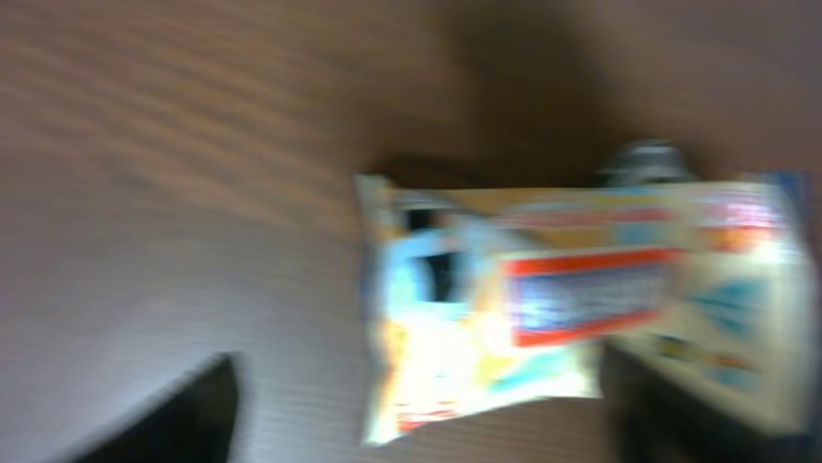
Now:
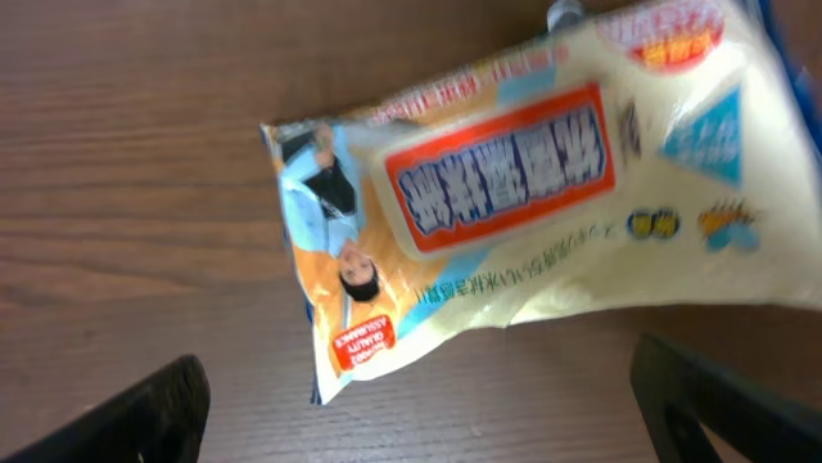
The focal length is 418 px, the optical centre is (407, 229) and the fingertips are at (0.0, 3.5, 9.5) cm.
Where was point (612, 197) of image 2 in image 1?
[654, 325]
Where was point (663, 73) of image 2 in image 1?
[717, 250]
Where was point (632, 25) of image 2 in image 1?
[710, 206]
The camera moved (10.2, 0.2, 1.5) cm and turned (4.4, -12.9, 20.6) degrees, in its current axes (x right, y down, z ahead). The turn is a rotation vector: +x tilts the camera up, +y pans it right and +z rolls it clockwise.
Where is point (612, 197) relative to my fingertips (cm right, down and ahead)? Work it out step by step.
Match in image 1: (654, 325)
Lens distortion: small
Corrected for the turn = (654, 325) rotated by (-4.4, 12.9, -20.6) degrees = (837, 248)
Shift in x = 837 - 612 = 225 px
Pixels from centre = 837 - 407 = 430 px
Depth = (focal length * move right - pixels from centre * move ahead) / shift = (418 * 10.2 - 430 * 1.5) / 225 = (4263.6 - 645) / 225 = 3618.6 / 225 = 16.1 cm
Right of the camera = (x - centre x) * depth / focal length = (612 - 407) * 16.1 / 418 = 7.9 cm
Down from the camera = (y - centre y) * depth / focal length = (197 - 229) * 16.1 / 418 = -1.2 cm
Offset = (right, down, depth) - fingertips = (7.9, -1.2, 16.1) - (0.0, 3.5, 9.5) = (7.9, -4.7, 6.6) cm
Would closing now pinch that exact spot? no
